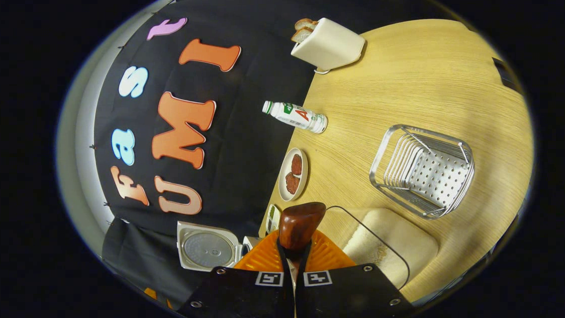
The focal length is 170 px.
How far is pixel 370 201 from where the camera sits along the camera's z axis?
26.6 cm

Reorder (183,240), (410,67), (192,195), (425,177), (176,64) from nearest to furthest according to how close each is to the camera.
(425,177)
(410,67)
(183,240)
(176,64)
(192,195)

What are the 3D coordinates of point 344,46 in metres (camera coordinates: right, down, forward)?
(0.158, -0.340, 0.306)

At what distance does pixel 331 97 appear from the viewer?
0.482 metres

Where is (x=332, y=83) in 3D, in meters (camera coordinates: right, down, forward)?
(0.170, -0.297, 0.487)

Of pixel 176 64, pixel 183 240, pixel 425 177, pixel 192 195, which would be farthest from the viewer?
pixel 192 195

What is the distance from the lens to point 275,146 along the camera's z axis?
803 mm

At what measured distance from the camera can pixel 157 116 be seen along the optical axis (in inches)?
22.89

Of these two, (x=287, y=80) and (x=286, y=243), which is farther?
(x=287, y=80)

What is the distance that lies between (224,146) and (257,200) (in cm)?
39.5

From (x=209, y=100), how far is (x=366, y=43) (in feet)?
2.177

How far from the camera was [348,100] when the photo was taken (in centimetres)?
39.1

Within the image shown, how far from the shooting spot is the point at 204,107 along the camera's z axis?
63.8 centimetres

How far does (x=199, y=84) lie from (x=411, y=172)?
807 mm

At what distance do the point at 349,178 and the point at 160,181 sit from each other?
0.900m

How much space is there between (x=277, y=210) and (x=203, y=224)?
556 mm

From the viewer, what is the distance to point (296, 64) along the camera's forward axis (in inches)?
25.76

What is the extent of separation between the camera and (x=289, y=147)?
0.788m

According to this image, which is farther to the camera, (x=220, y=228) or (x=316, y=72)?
(x=316, y=72)

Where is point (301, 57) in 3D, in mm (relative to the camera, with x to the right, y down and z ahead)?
(57, -370, 423)

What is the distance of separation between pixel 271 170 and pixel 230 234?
1.451ft

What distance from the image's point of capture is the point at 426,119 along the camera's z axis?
0.571 feet

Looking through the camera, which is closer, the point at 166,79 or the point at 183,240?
the point at 183,240
